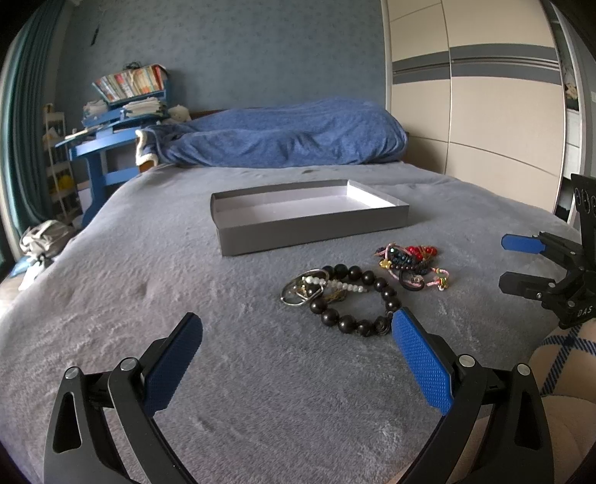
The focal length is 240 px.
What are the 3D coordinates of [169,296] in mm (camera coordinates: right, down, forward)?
(-125, 52, 201)

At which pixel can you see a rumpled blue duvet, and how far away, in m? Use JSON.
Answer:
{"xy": [283, 138], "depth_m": 1.061}

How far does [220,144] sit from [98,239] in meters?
0.85

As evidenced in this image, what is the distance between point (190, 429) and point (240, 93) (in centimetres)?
198.0

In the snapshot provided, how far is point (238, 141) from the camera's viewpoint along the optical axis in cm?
103.9

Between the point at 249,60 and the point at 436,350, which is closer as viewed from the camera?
the point at 436,350

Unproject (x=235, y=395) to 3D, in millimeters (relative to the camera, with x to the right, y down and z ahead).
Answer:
(-37, 92, 116)

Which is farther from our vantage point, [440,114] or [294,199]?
[440,114]

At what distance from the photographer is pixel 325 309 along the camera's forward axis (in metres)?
0.18

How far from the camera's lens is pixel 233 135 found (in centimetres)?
104.8

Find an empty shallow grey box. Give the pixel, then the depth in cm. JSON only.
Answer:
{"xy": [309, 228], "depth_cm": 29.2}

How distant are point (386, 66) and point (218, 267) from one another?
2.40 meters

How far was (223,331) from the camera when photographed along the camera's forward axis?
0.17 m

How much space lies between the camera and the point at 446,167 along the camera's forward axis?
1.41 metres

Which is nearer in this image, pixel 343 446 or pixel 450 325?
pixel 343 446

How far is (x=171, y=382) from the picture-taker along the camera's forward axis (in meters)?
0.07

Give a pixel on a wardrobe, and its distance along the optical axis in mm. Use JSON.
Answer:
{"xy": [471, 109], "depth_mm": 1038}

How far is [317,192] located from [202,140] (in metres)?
0.81

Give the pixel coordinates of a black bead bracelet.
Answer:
(359,301)

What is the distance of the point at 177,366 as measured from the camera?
76 millimetres

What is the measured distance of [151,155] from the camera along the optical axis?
87.7 cm
